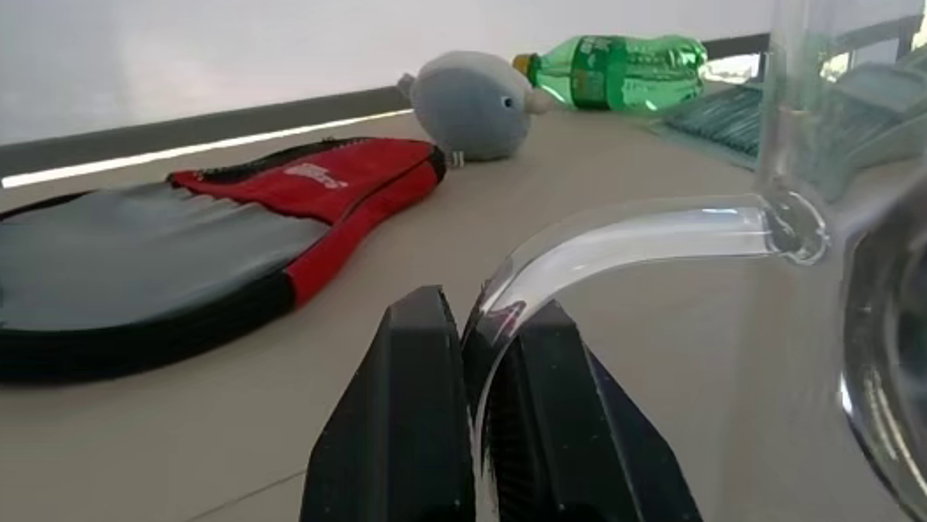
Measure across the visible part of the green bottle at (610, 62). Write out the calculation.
Physical size: about 5.8 cm
Edge pixels: (610, 37), (610, 108)
Apparent size = 108 - 37 = 71 px
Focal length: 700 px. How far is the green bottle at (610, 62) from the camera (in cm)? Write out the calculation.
Depth = focal length * physical size / apparent size = 700 * 5.8 / 71 = 57.2 cm
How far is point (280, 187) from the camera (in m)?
0.358
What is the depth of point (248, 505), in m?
0.173
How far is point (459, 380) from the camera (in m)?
0.070
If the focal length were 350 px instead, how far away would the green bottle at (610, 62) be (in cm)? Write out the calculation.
Depth = focal length * physical size / apparent size = 350 * 5.8 / 71 = 28.6 cm
